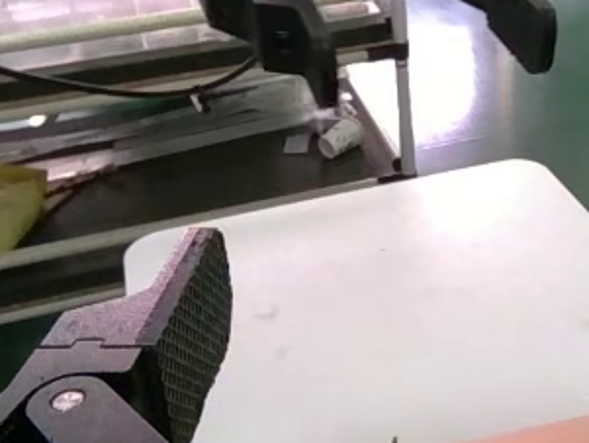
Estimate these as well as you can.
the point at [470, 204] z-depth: 1.089 m
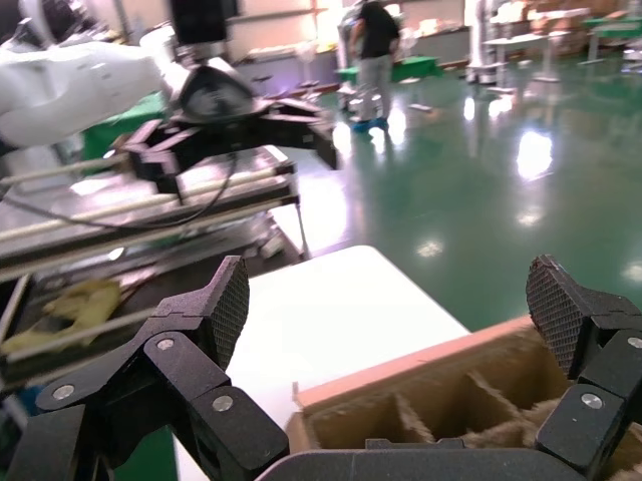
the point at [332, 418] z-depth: 0.437 m
